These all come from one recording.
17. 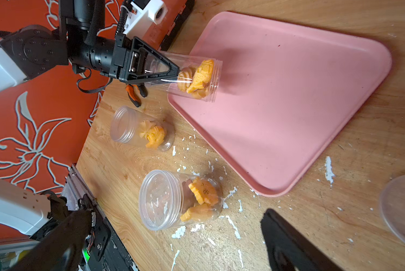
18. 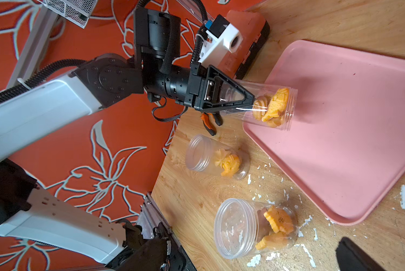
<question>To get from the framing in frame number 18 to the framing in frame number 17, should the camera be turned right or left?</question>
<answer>right</answer>
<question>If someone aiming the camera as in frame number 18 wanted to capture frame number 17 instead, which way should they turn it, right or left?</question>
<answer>right</answer>
